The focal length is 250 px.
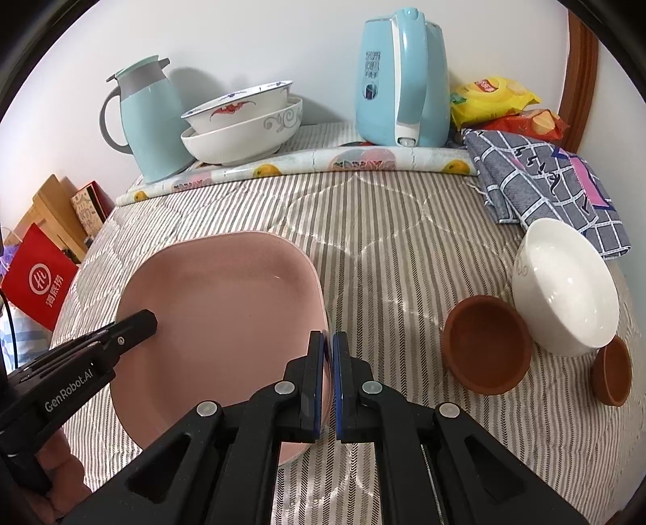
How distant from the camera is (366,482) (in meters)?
0.119

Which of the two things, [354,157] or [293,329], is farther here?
[354,157]

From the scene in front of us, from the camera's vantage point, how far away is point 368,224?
0.245 meters

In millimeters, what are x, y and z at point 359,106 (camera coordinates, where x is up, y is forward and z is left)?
(247, 302, -46)

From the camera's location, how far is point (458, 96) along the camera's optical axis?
0.284 meters

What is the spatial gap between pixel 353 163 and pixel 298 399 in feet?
0.909

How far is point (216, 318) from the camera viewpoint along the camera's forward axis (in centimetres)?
15.7

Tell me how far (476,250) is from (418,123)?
0.586 feet

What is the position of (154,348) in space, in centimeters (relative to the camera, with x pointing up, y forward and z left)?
(-5.2, 14.0, 12.2)

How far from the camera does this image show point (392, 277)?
0.207 metres

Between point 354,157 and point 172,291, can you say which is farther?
point 354,157

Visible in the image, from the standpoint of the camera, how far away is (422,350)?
0.559ft

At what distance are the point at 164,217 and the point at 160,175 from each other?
0.131 metres

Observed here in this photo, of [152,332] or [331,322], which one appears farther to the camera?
[331,322]

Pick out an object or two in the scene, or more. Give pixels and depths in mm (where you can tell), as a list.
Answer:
- white bowl (565, 283)
- fruit-print mat (306, 165): 289 mm
- smaller brown bowl (614, 375)
- blue electric kettle (399, 80)
- pink plate (218, 314): 158 mm
- red bag (38, 278)

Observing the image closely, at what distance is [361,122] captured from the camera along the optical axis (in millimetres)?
314

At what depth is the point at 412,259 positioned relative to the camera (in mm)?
213

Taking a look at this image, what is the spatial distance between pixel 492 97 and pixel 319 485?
1.695 ft
